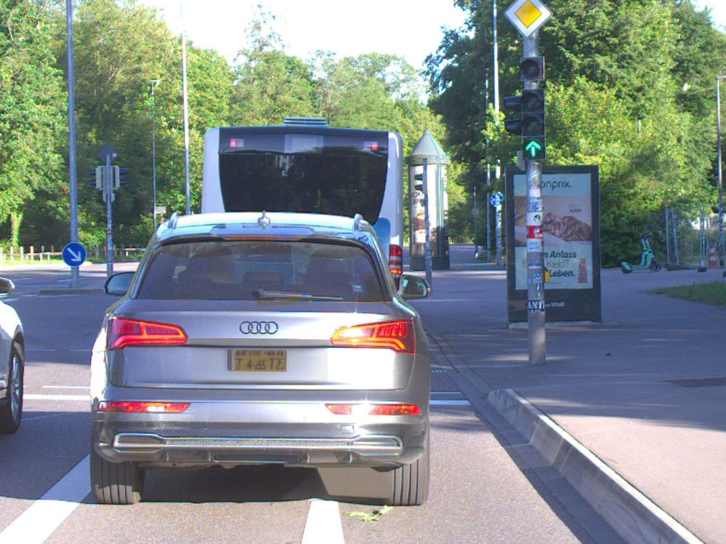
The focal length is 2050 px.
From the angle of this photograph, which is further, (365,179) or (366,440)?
(365,179)

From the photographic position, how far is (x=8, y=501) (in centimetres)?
1172

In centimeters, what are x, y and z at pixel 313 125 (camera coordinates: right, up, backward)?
(-58, 171, -2417)

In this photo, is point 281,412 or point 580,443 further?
point 580,443

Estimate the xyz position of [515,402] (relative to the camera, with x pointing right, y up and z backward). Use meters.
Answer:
(1.36, -1.16, -18.37)

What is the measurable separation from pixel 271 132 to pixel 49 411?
8.04m

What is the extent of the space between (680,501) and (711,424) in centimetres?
413

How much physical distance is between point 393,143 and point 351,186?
0.73 m

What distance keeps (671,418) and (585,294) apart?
15626 millimetres

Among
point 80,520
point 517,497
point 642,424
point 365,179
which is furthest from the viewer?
point 365,179

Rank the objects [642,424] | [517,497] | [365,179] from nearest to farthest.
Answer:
1. [517,497]
2. [642,424]
3. [365,179]

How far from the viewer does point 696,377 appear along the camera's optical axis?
19.5 m

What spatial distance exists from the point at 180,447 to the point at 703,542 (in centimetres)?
269

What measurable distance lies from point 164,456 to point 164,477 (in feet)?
2.44

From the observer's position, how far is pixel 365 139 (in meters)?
24.4

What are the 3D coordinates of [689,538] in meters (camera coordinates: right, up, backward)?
(1.48, -1.20, -9.32)

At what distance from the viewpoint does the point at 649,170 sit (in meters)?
72.0

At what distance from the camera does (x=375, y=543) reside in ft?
33.6

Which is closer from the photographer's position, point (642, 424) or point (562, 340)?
point (642, 424)

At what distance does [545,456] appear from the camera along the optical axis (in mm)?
14352

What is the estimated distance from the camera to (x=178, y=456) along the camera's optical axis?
409 inches

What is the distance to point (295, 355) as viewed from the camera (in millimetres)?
10421

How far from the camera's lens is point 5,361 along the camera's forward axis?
14.4 meters
